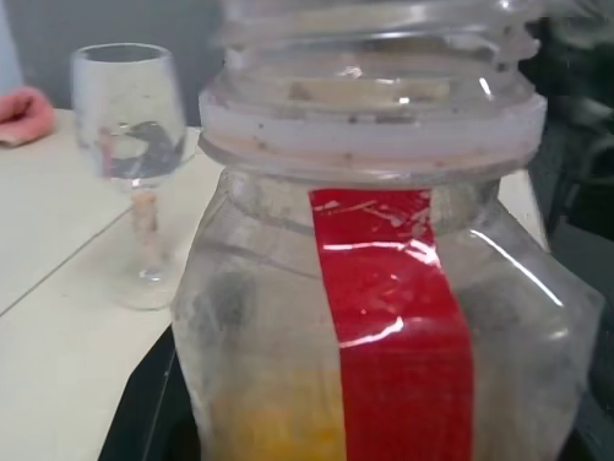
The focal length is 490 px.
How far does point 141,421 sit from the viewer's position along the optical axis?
2.37 inches

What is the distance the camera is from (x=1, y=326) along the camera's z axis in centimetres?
31.4

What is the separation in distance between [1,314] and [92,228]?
0.116 meters

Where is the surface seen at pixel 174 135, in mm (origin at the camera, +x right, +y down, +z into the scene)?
(-87, -62, 315)

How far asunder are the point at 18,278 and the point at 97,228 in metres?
0.082

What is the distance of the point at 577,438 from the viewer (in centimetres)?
6.4

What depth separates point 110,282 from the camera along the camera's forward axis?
359 millimetres

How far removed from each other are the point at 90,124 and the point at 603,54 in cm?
28.7

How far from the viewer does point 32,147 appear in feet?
1.911

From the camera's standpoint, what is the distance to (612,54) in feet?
0.794

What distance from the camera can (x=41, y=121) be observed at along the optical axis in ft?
1.989

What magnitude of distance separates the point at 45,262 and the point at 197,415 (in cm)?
36.9

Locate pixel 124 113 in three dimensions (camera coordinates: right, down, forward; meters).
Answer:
(-0.111, -0.071, 0.289)

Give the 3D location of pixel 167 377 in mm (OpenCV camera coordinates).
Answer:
(-20, 21, 67)

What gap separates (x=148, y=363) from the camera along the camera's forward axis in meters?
0.069

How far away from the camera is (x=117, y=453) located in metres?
0.056
